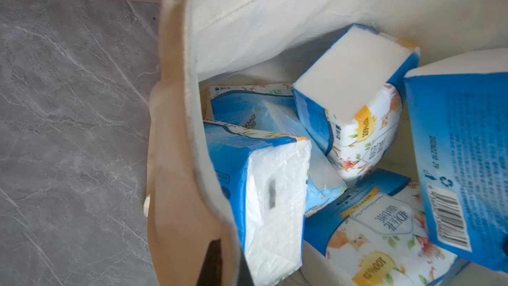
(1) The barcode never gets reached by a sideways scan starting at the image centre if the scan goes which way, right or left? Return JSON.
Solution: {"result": "left"}
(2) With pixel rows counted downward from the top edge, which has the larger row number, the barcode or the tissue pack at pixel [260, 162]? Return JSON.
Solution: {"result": "the barcode"}
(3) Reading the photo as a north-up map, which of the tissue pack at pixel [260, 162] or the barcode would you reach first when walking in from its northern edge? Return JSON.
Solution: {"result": "the tissue pack"}
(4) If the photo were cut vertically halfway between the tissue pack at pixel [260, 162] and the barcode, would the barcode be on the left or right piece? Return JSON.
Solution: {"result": "right"}
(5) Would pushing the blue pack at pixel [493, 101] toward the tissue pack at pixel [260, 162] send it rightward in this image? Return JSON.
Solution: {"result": "no"}
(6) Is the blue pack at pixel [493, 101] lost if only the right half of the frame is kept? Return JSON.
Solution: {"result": "no"}
